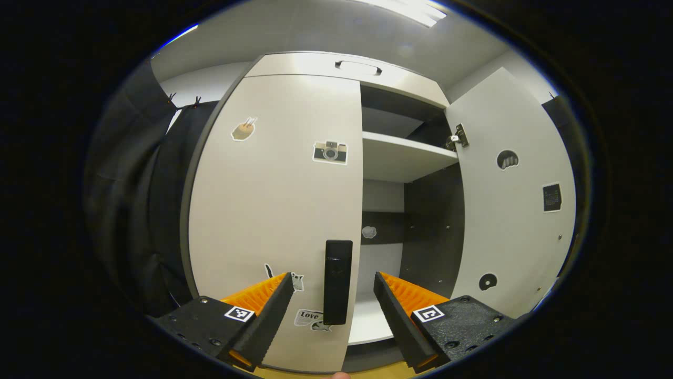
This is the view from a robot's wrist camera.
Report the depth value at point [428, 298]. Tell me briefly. 3.1 inches, roughly.
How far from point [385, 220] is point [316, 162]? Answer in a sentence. I get 15.6 inches.
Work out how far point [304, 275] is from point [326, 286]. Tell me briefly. Just about 1.8 inches.
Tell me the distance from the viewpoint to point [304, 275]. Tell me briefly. Estimated at 7.6 inches.
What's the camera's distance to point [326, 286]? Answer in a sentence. It's 6.3 inches away.
